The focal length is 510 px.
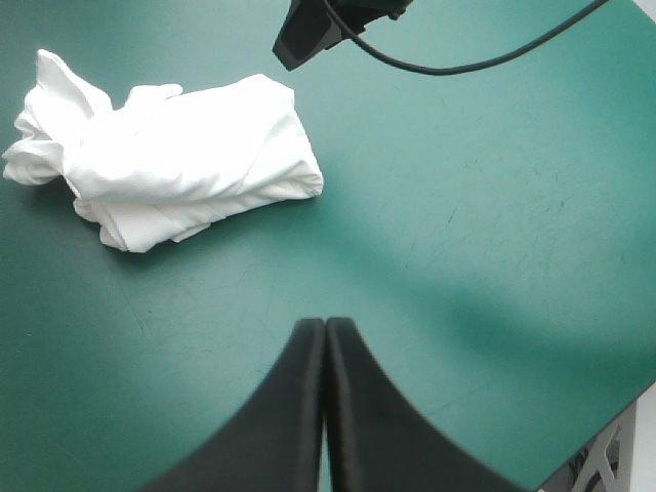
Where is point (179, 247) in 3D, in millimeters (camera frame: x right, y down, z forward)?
(-126, 23, 444)

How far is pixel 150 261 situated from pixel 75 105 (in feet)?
0.456

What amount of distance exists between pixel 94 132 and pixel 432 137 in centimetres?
32.6

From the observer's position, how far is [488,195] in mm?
519

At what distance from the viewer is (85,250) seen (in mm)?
430

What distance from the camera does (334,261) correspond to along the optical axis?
0.461m

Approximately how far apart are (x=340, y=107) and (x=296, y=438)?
1.605ft

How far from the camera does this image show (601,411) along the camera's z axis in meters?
0.444

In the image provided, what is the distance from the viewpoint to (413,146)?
1.737ft

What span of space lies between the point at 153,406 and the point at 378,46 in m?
0.435

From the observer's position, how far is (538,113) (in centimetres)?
57.7

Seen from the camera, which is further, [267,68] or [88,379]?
[267,68]

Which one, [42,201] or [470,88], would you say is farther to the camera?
[470,88]

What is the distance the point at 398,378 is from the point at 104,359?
0.774 ft

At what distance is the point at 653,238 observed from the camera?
53.1 cm

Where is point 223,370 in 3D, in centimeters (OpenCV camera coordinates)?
(-8.0, 12.0, 40.7)

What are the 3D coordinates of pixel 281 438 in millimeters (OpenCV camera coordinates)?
(-6, 30, 70)

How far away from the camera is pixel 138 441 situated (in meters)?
0.378

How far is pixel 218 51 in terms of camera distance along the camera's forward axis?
539 millimetres

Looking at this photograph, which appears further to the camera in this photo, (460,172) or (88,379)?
(460,172)

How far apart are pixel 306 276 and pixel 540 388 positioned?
0.225 meters
